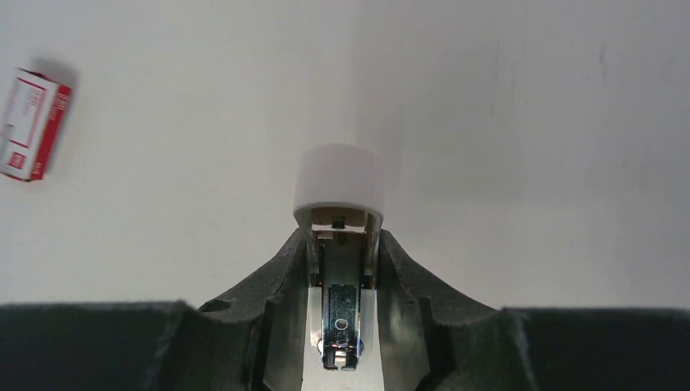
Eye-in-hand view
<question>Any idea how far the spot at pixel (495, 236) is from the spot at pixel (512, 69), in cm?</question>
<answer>9.6 centimetres.</answer>
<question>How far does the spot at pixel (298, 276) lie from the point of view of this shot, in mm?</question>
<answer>93 millimetres.</answer>
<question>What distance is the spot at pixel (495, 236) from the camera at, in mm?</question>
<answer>200 millimetres.</answer>
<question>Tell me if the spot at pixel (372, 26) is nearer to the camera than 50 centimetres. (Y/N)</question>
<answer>Y.</answer>
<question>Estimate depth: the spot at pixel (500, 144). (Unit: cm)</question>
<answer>20.0 centimetres.</answer>
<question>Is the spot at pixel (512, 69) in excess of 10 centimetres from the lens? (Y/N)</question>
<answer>Y.</answer>
